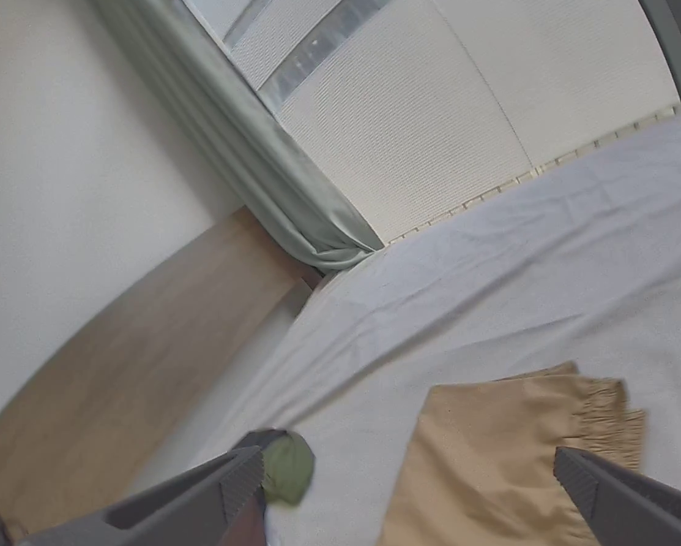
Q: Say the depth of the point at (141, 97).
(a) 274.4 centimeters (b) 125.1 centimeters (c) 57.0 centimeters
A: b
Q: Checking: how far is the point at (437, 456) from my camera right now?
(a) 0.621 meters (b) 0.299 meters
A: b
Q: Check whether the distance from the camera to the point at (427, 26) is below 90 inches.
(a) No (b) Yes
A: b
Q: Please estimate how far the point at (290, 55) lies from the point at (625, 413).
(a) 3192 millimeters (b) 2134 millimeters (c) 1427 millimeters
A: c
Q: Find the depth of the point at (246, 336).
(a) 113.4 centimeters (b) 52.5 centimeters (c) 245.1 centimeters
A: a
